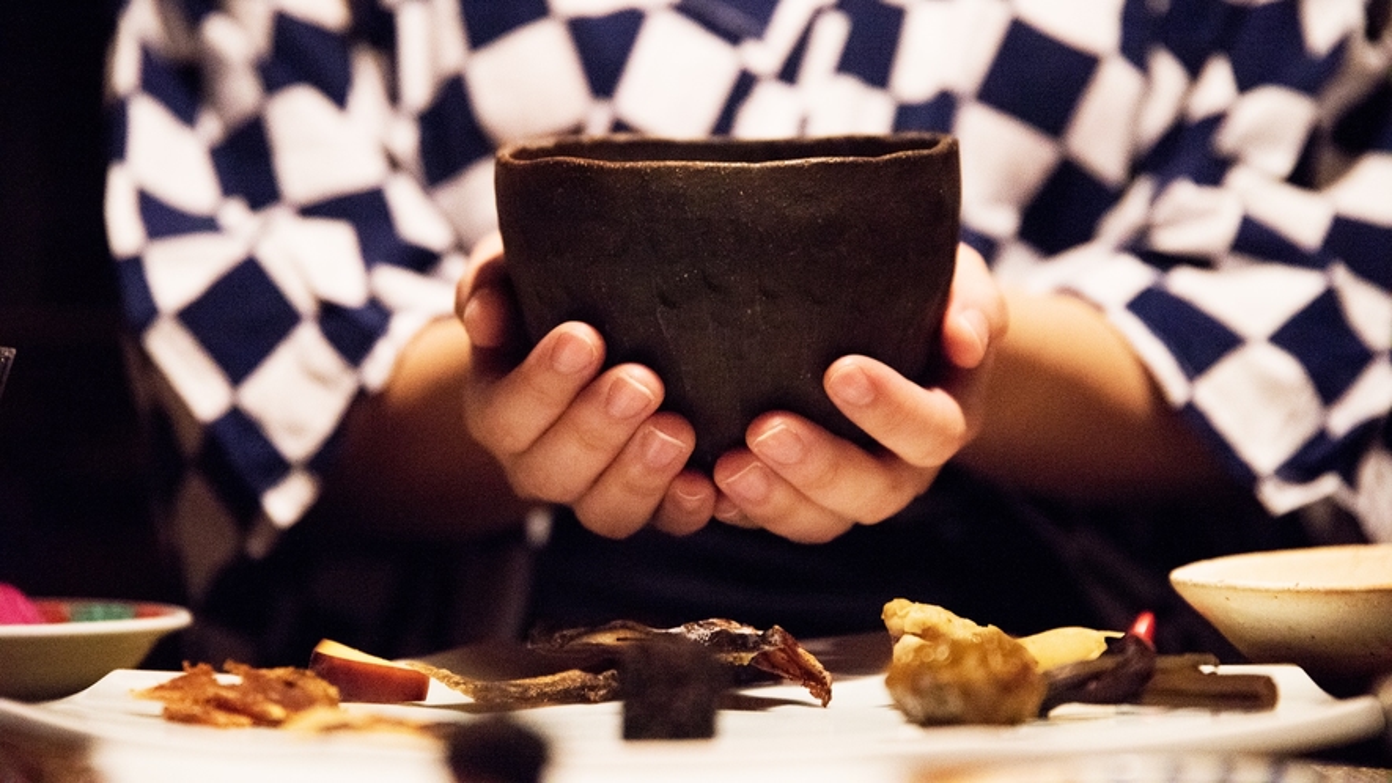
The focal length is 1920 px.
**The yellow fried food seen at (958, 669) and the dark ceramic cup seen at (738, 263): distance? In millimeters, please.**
around 120 millimeters

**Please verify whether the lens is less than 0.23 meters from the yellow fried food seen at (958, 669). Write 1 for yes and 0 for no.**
0

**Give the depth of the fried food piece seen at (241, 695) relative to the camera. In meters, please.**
around 0.456 meters

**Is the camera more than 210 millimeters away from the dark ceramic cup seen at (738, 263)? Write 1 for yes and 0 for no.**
1

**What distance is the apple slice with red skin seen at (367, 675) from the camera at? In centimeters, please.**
around 49.8 centimeters

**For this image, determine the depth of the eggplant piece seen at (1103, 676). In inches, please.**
around 19.0 inches

